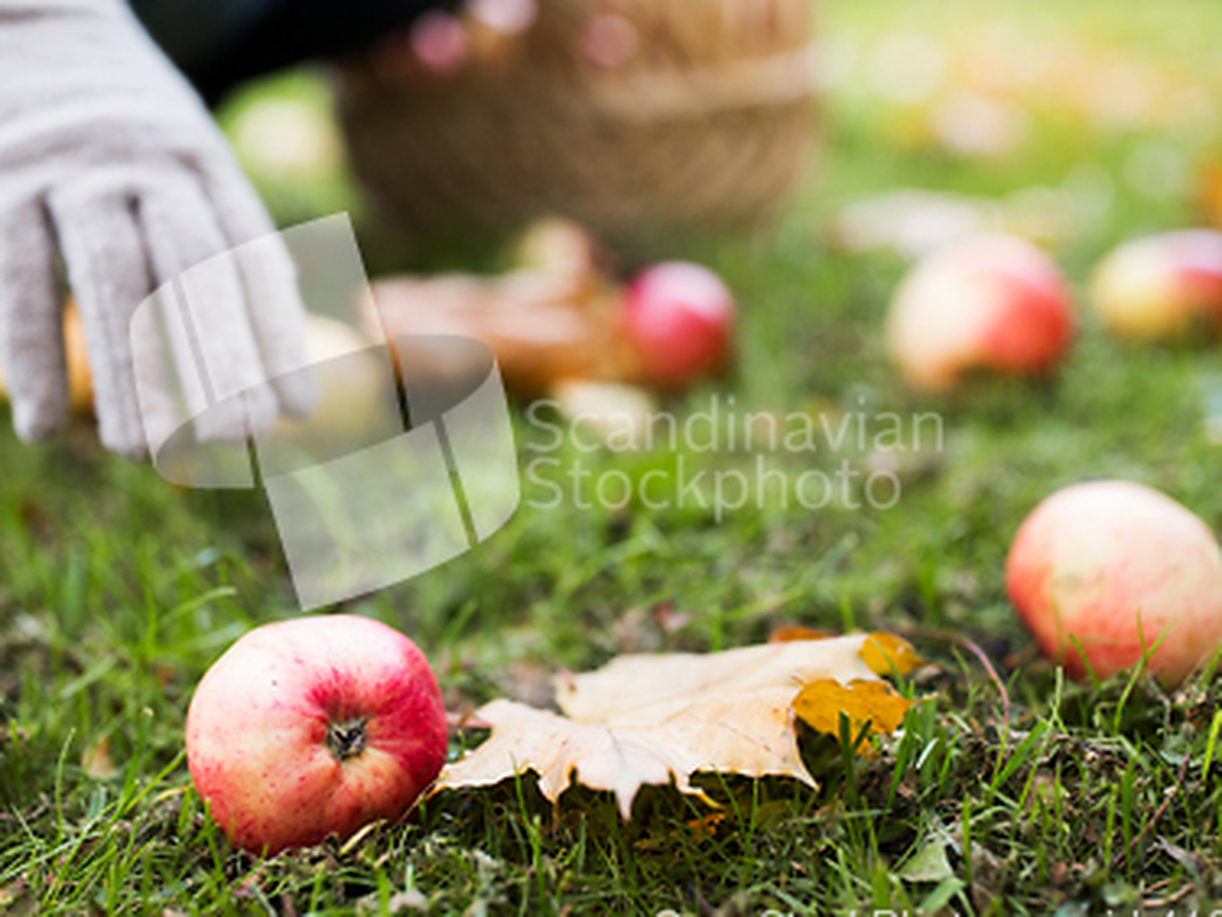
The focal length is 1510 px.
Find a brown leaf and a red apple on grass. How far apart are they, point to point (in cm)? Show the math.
Brown leaf: pixel (674, 720), depth ≈ 43.8 cm
Red apple on grass: pixel (313, 733), depth ≈ 41.6 cm
Difference across the image ≈ 10.2 cm
Depth difference = 43.8 - 41.6 = 2.2 cm
Total distance = sqrt(difference across the image^2 + depth difference^2) = sqrt(10.2^2 + 2.2^2) = 10.4 cm
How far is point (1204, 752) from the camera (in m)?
0.449
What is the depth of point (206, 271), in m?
0.488
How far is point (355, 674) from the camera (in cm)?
42.3
